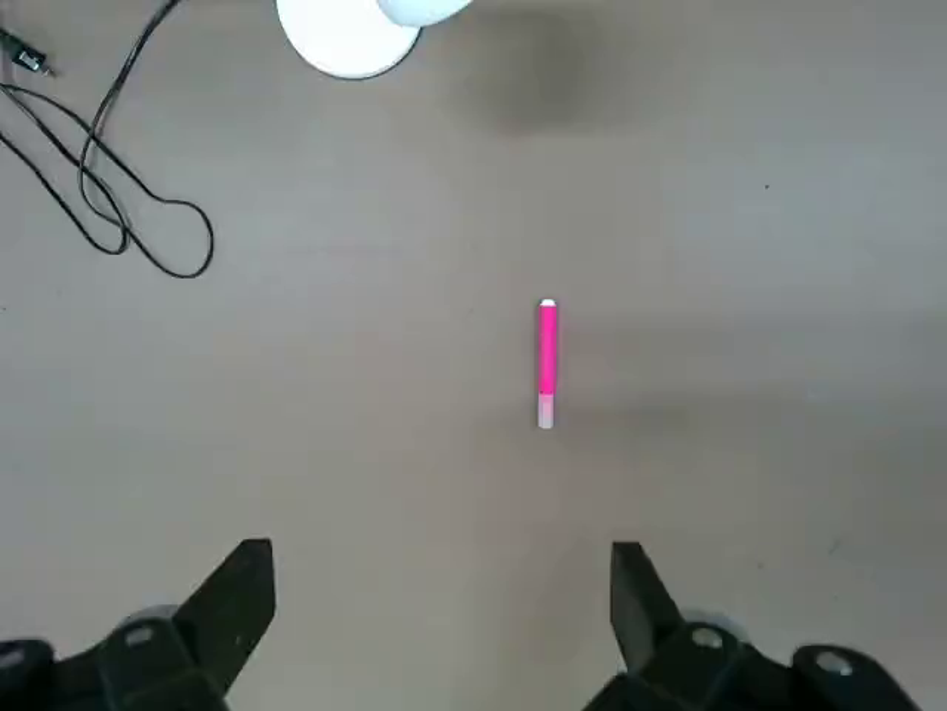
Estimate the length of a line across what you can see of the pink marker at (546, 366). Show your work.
Actual size ≈ 13.3 cm
Endpoints: (545, 428), (549, 300)
Size in pixels = √((549 − 545)² + (428 − 300)²) = 128 px
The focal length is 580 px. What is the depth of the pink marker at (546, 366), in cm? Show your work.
Depth = focal length × actual size ÷ size in pixels = 580 × 13.3 ÷ 128 = 60.3 cm
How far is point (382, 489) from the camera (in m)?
0.619
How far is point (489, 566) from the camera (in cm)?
63.2
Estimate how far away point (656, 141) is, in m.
0.565
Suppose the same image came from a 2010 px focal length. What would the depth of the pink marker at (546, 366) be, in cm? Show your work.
Depth = focal length × actual size ÷ size in pixels = 2010 × 13.3 ÷ 128 = 208.9 cm
